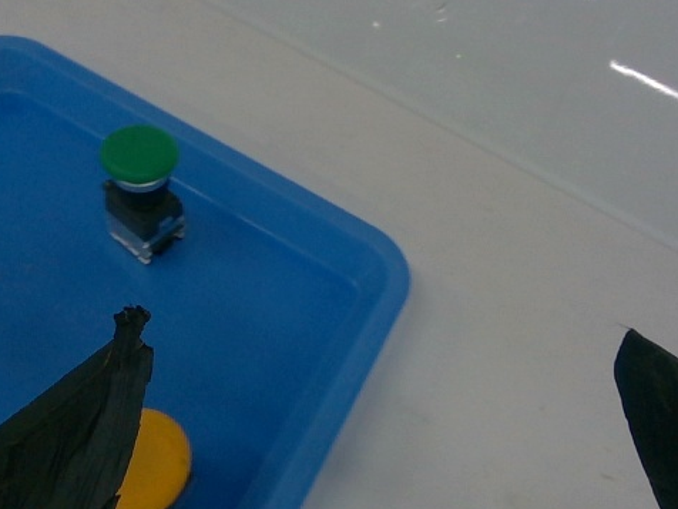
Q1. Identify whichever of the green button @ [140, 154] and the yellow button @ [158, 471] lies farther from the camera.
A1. the green button

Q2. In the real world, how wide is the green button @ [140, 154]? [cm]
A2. about 3.6 centimetres

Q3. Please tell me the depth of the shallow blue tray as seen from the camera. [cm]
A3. about 32.7 centimetres

